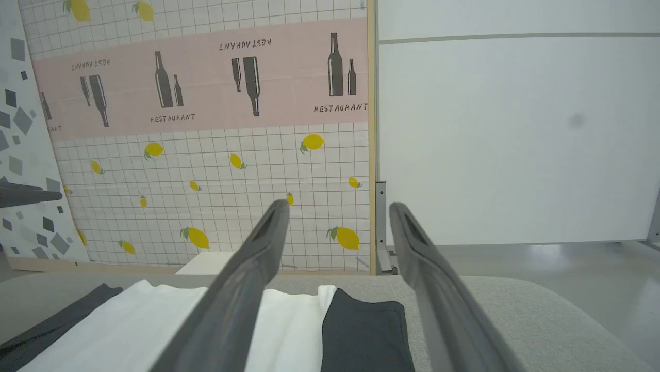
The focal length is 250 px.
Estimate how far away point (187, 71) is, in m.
0.858
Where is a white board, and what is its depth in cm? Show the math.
Position in the image: (518, 159)
Edge pixels: (518, 38), (521, 243)
Apparent size = sqrt((521 - 518)**2 + (243 - 38)**2) = 205 px
Physical size ~ 80.6 cm
Depth = focal length * physical size / apparent size = 250 * 80.6 / 205 = 98.3 cm
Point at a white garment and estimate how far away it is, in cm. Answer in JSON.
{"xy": [117, 340], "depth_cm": 31.3}
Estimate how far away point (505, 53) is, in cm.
90.3
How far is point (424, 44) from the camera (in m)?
0.929
